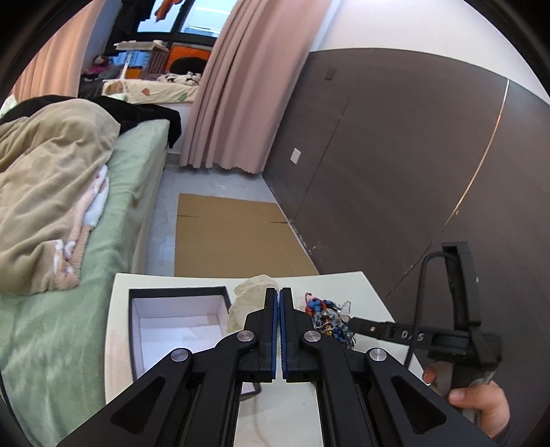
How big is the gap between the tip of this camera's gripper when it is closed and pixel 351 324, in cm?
14.1

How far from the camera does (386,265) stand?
0.713 m

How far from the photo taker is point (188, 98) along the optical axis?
3.833ft

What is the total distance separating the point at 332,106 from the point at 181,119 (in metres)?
1.019

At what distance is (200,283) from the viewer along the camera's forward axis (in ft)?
0.892

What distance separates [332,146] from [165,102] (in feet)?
3.906

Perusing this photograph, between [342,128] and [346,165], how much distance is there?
217mm

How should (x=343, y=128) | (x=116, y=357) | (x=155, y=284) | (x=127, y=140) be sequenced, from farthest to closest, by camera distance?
(x=343, y=128) > (x=127, y=140) > (x=155, y=284) > (x=116, y=357)

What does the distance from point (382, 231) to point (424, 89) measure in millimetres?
612

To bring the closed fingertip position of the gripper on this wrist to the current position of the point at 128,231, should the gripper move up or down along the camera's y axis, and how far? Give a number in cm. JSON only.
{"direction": "up", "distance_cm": 5.1}

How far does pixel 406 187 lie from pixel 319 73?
1.034 meters

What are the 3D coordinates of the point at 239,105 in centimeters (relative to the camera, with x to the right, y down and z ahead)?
(-26.2, -93.4, 124.7)

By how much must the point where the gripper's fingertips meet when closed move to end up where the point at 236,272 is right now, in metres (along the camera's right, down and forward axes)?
(-0.172, 0.108, 0.766)

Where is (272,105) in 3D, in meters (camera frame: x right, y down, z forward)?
(-0.030, -0.956, 1.303)

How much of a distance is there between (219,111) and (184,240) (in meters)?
0.925

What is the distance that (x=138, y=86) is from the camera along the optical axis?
956 mm

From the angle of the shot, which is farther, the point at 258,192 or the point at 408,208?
the point at 258,192

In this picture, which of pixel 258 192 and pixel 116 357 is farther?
pixel 258 192

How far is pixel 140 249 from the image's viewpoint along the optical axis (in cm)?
50.8

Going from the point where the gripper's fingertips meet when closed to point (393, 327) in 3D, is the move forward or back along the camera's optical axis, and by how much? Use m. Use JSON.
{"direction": "forward", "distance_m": 0.021}

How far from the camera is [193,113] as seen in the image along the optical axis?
3.787 ft

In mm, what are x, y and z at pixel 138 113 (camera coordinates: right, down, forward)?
(-665, -602, 719)

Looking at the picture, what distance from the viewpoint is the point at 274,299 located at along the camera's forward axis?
0.359 feet

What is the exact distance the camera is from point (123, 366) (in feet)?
0.480

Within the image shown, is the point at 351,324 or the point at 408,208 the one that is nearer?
the point at 351,324

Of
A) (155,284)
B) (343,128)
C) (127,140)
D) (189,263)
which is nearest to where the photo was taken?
(155,284)

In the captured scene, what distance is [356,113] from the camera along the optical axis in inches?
33.06
